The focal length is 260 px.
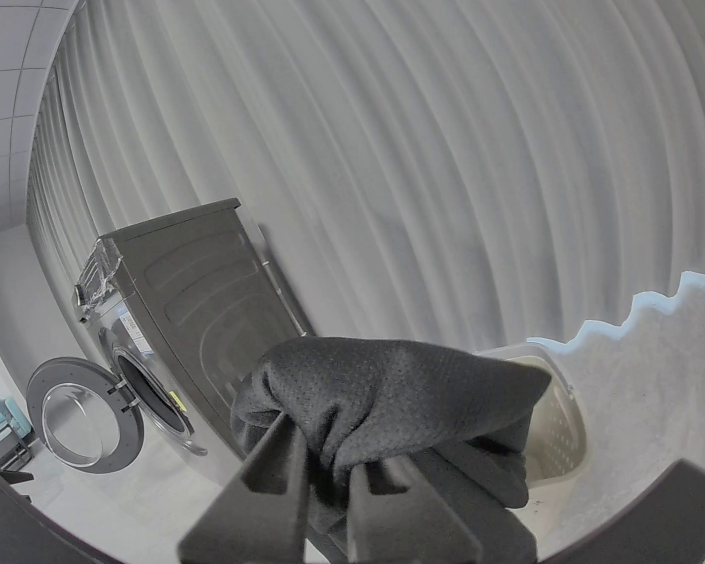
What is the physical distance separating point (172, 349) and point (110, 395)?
523mm

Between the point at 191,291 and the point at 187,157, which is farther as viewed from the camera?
the point at 187,157

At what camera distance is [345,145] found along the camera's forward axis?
0.680 m

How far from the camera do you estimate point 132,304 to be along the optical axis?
361 mm

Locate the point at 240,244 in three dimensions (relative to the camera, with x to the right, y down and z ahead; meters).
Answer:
(-0.300, -0.098, 0.642)

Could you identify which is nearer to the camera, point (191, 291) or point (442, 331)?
point (191, 291)

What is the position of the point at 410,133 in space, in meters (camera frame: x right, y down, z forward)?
(0.162, -0.391, 0.617)

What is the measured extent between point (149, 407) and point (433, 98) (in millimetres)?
1216

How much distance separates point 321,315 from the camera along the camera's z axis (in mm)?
929

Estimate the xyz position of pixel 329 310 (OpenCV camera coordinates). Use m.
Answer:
(-0.082, 0.104, 0.933)

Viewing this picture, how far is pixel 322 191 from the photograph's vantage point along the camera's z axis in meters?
0.730

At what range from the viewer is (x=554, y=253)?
2.025ft

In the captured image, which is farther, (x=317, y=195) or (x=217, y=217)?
(x=317, y=195)

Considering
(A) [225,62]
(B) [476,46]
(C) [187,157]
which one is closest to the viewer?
(B) [476,46]

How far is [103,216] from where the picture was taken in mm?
1061

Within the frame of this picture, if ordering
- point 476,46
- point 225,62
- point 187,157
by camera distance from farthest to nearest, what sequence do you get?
1. point 187,157
2. point 225,62
3. point 476,46

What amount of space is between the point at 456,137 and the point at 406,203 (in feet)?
0.707

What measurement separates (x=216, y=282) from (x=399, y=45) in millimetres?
738

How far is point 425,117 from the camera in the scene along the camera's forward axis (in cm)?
57.3

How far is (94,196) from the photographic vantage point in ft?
3.374

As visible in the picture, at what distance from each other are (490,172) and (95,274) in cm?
93.6

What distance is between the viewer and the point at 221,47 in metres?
0.584

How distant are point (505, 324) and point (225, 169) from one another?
1.041 metres
